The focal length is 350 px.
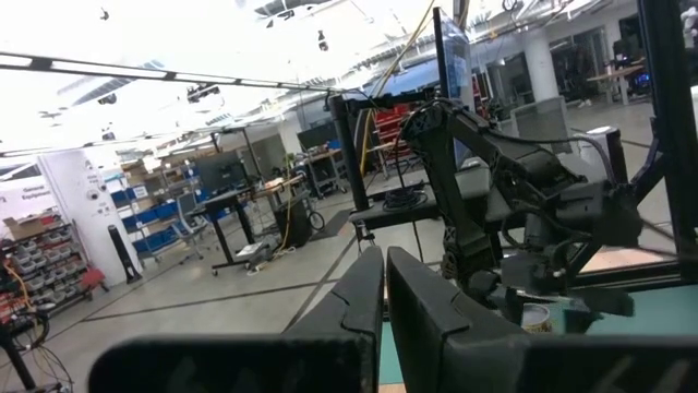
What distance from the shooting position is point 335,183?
20.301 ft

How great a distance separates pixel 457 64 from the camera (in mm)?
1033

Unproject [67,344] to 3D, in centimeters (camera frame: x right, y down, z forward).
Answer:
(-307.9, 156.2, 377.4)

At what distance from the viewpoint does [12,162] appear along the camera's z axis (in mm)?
4516

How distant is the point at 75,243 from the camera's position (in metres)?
4.990

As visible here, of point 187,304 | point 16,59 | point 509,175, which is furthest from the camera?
point 187,304

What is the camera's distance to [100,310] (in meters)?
4.573

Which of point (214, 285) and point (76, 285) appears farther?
point (76, 285)

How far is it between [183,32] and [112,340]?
3.394 metres

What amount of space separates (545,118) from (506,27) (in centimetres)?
223.0

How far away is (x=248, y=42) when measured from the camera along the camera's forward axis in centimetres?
481.4

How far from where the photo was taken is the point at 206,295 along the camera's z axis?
4006 millimetres

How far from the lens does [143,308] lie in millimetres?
4194

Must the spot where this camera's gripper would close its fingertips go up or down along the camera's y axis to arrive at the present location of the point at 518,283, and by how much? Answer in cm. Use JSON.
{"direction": "down", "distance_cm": 8.6}

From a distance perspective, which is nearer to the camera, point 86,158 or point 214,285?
point 214,285

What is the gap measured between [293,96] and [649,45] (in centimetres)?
551.5

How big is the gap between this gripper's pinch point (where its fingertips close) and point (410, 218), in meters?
1.012

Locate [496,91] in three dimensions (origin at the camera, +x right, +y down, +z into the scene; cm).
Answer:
(203.7, -152.7, 494.7)

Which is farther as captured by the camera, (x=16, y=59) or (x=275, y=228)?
(x=275, y=228)

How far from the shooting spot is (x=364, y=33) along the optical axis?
511.0cm

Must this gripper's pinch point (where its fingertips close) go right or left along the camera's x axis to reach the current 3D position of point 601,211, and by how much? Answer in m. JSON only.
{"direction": "right", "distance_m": 0.271}

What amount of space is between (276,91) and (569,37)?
168.48 inches

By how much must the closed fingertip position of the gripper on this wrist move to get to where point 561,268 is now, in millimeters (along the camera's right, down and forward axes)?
(246, 64, 319)

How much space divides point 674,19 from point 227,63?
512.6cm

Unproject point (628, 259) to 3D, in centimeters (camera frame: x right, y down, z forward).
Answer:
(54.2, 11.7, 68.4)

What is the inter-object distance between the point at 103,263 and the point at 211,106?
2799 mm

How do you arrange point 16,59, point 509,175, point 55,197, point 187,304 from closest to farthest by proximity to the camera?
point 509,175 < point 16,59 < point 187,304 < point 55,197
